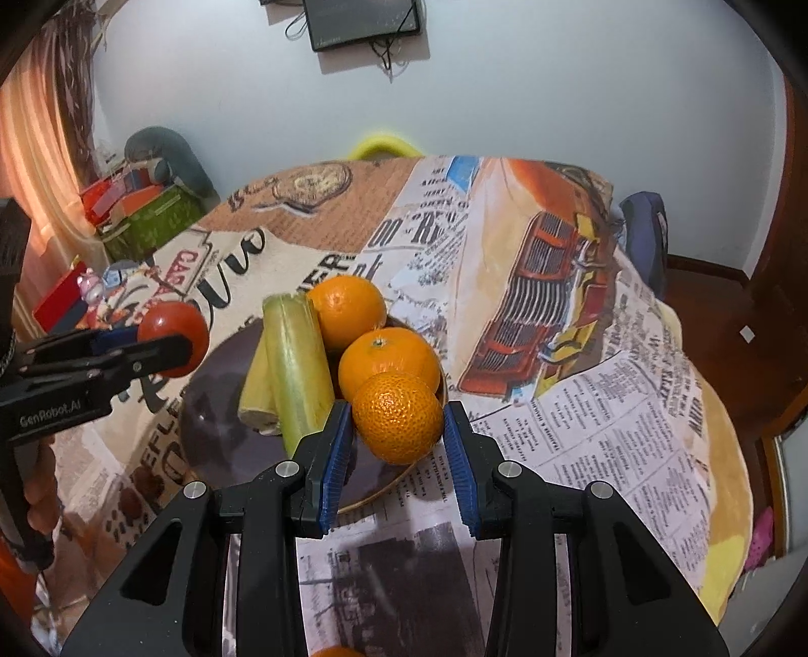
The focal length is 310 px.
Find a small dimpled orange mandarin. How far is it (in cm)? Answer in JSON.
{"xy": [397, 414], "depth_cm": 10.3}
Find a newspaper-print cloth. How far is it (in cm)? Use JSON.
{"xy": [498, 259], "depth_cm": 28.4}
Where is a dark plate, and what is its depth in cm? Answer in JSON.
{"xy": [225, 453], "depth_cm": 17.6}
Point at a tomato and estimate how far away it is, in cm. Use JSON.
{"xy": [169, 318], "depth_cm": 14.9}
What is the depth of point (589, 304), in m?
0.237
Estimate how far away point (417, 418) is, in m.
0.103
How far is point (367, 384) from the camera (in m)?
0.117
